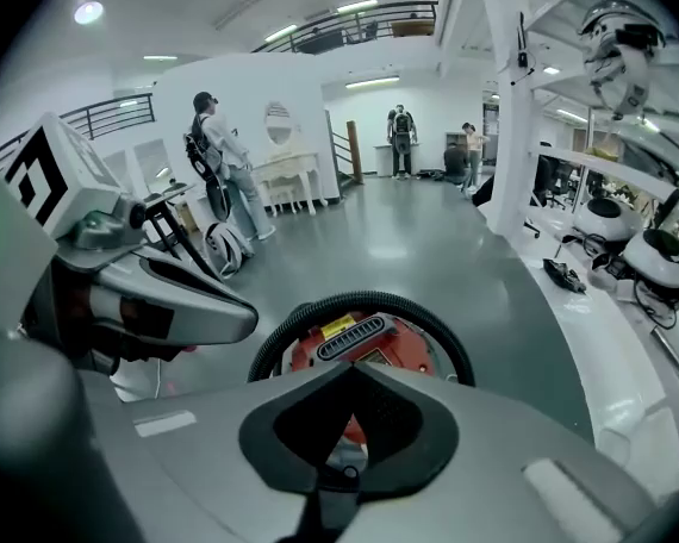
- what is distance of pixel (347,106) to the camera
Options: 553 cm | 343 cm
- 343 cm
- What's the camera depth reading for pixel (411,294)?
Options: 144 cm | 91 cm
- 91 cm
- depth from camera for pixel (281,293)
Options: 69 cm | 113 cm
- 113 cm
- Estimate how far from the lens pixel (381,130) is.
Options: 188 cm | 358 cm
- 358 cm
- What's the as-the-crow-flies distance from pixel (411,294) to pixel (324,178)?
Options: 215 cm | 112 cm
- 215 cm
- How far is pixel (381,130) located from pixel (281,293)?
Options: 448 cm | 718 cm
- 448 cm
